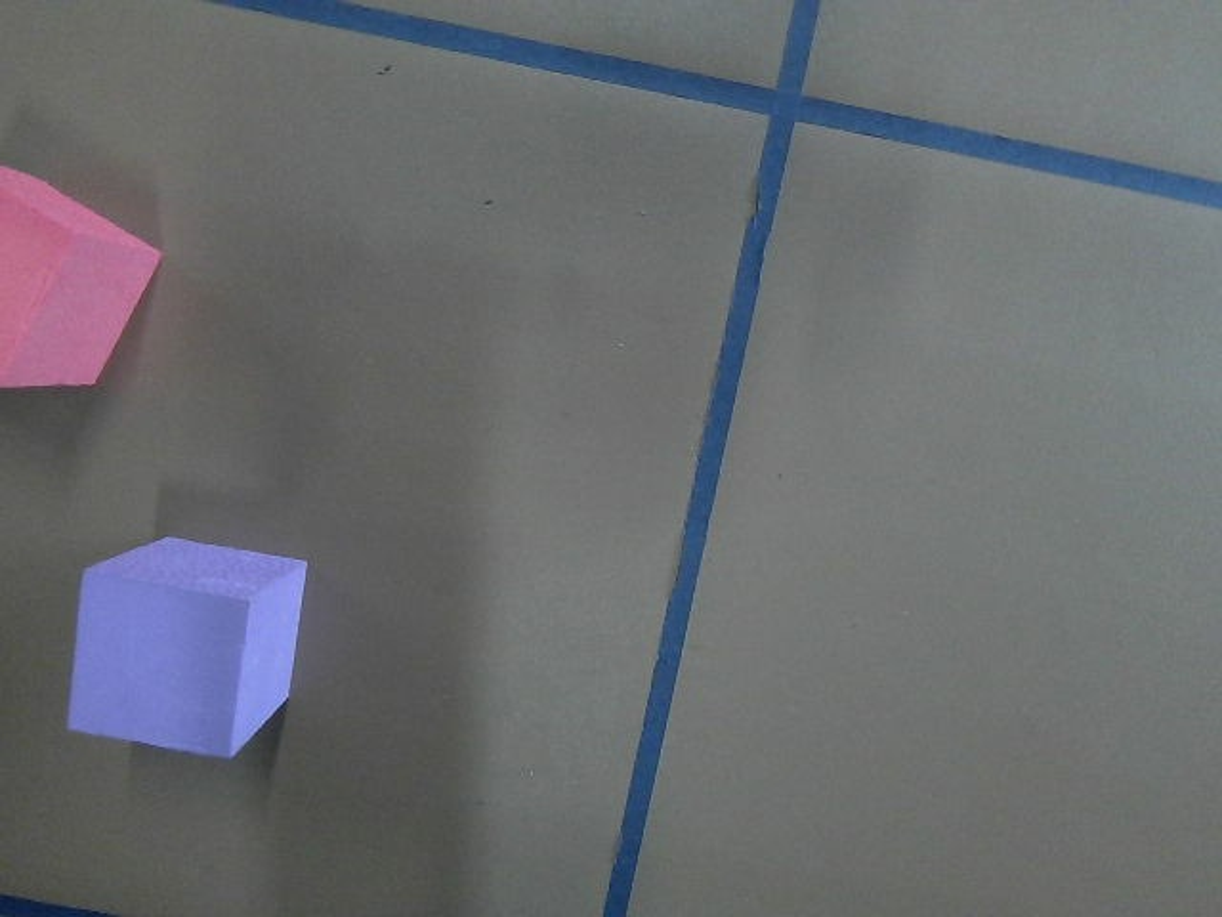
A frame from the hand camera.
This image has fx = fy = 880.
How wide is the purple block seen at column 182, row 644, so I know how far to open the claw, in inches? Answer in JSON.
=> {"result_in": 3.3}
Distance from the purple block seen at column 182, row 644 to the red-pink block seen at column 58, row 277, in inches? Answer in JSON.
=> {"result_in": 5.3}
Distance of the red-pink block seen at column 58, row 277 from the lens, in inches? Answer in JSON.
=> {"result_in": 11.9}
